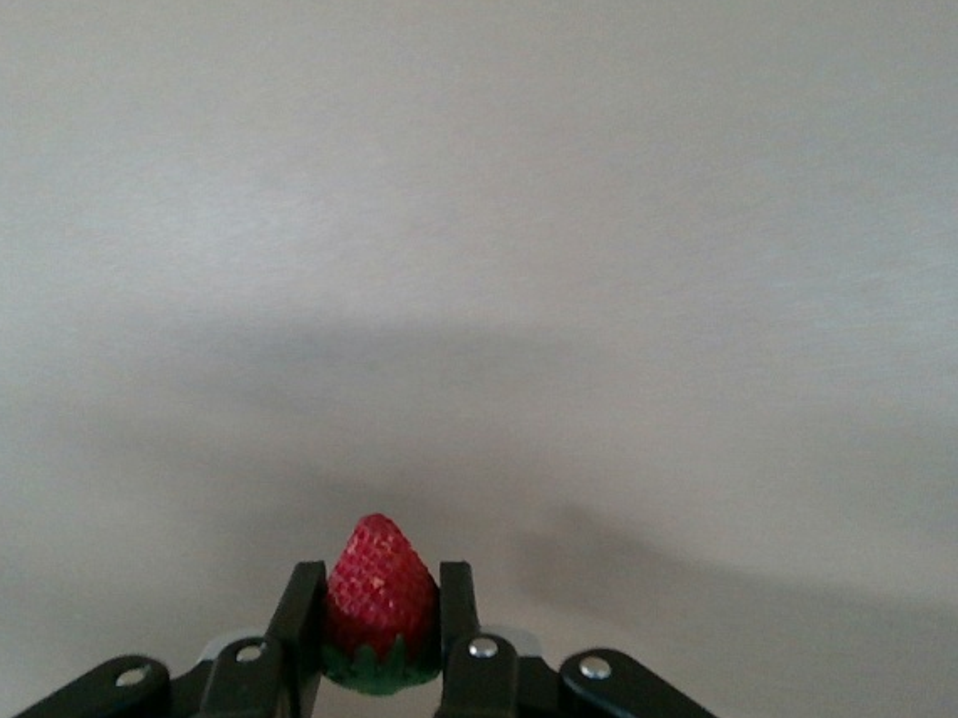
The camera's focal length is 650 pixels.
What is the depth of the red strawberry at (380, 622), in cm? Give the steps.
Real span ≈ 4.0 cm
Endpoints: (380, 514), (380, 695)
Span in the image = 695 - 514 = 181 px
Distance from the camera = focal length * real span / span in the image = 650 * 4.0 / 181 = 14.4 cm
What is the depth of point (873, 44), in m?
0.193
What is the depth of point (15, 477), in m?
0.310
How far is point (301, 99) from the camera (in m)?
0.254
